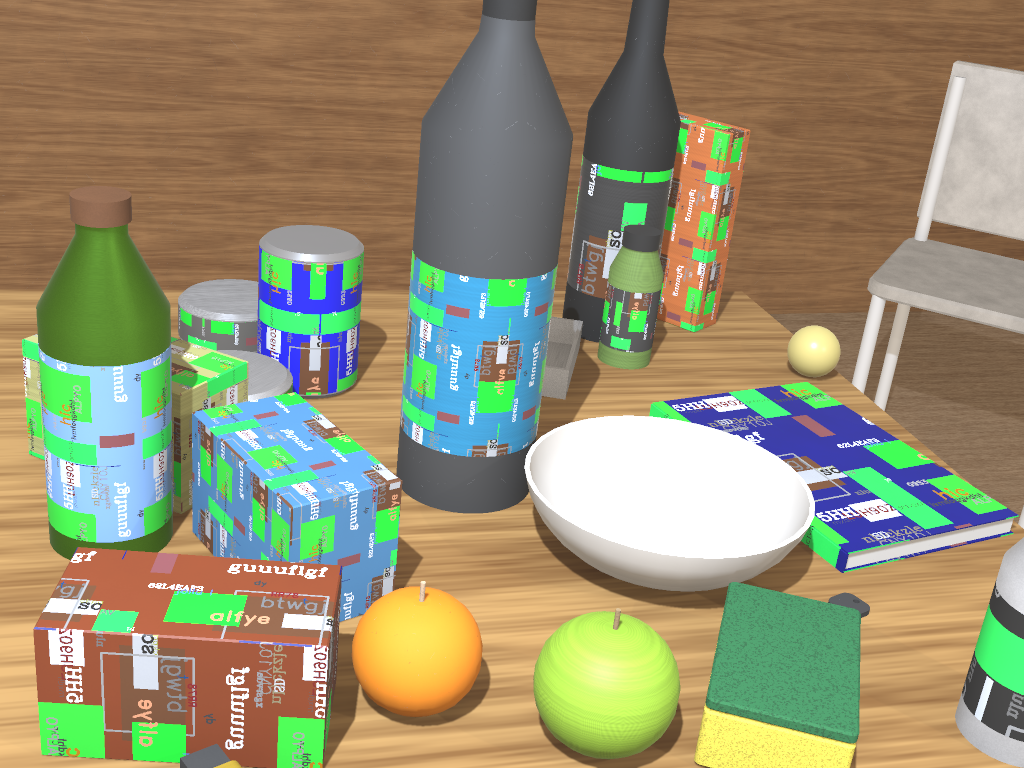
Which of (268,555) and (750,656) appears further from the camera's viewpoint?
(268,555)

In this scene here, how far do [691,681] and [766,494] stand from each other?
0.560 feet

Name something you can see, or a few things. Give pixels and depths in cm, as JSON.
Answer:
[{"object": "bottle", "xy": [632, 300], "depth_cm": 99.1}, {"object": "can", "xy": [220, 314], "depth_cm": 94.3}]

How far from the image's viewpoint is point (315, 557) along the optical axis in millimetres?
633

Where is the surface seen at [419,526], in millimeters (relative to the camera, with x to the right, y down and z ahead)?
(-56, 87, 759)

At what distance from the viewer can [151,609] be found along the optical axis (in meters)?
0.54

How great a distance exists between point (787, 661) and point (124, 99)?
8.449 ft

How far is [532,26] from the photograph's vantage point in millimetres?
694

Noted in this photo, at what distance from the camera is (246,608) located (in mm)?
549

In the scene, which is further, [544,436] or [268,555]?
[544,436]

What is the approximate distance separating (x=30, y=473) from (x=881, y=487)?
54.8 centimetres

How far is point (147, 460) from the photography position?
26.55 inches

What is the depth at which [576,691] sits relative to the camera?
0.56 metres

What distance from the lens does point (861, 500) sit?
2.681 ft

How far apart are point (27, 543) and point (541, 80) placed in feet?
1.27

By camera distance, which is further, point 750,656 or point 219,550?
point 219,550

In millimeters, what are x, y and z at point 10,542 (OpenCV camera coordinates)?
(-280, 89, 698)

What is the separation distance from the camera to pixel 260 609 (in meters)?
0.55
